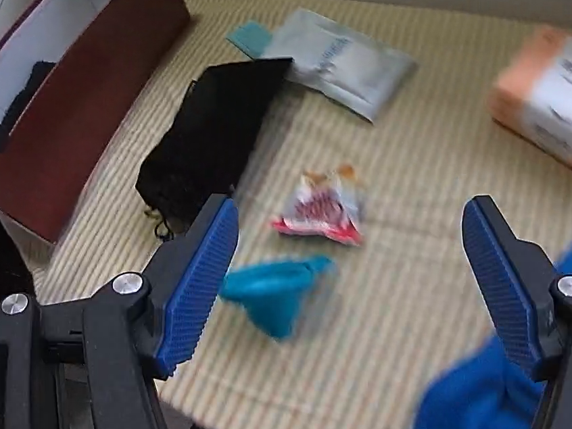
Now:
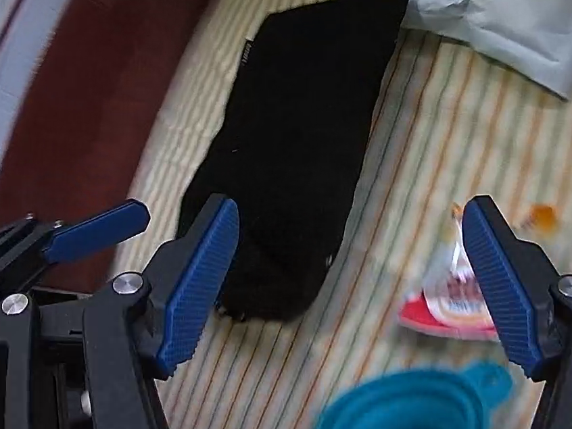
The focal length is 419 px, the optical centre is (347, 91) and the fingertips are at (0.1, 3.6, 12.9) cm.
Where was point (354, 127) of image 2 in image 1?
[251, 125]
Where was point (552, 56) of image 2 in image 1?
[366, 99]
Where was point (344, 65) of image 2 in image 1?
[250, 94]
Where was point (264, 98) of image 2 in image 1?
[201, 110]
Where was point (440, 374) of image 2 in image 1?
[293, 262]
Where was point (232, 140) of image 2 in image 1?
[179, 132]
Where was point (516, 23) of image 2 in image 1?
[348, 81]
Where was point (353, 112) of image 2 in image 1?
[252, 117]
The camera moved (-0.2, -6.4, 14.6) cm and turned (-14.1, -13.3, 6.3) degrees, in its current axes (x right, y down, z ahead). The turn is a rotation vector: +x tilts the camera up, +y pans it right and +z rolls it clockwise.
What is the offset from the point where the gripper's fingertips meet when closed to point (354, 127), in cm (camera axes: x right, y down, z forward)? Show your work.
Match in image 1: (251, 125)
Lens distortion: small
Without the rotation = (251, 125) rotated by (14.1, 13.3, -6.3) degrees = (348, 26)
Parallax in y = 26 - 127 = -101 px
Pixels from centre = 26 - 91 = -65 px
Depth = (focal length * move down - pixels from centre * move ahead) / parallax = (419 * (-6.4) - (-65) * 14.6) / (-101) = (-2681.6 - (-949)) / (-101) = -1732.6 / (-101) = 17.2 cm
Right of the camera = (x - centre x) * depth / focal length = (354 - 347) * 17.2 / 419 = 0.3 cm
Down from the camera = (y - centre y) * depth / focal length = (127 - 91) * 17.2 / 419 = 1.5 cm
Offset = (right, down, depth) - fingertips = (0.3, 1.5, 17.2) - (0.1, 3.6, 12.9) = (0.2, -2.1, 4.3) cm
Between the fingers? no
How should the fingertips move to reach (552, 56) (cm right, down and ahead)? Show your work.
Match in image 1: (366, 99)
Lens distortion: too large to triangulate
Depth by eye ≈ 16.4 cm
Right of the camera ≈ 8.8 cm
Down from the camera ≈ -1.5 cm
Offset = (right, down, depth) - fingertips = (8.8, -1.5, 16.4) - (0.1, 3.6, 12.9) = (8.7, -5.1, 3.5) cm
Between the fingers? no
